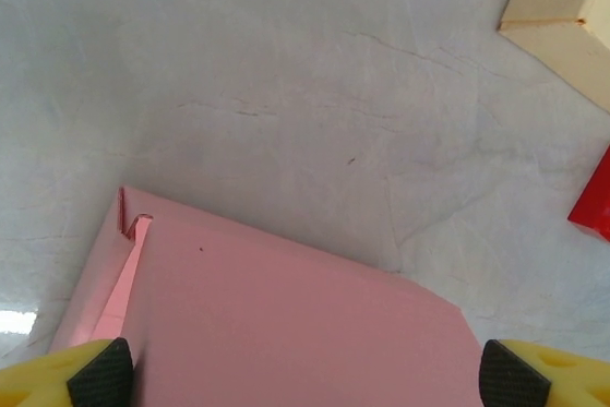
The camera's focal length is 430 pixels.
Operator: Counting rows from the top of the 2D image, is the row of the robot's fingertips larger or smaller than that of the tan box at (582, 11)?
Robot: larger
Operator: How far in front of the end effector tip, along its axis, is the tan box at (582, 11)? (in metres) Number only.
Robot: 0.130
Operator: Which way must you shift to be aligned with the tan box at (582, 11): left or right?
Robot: right
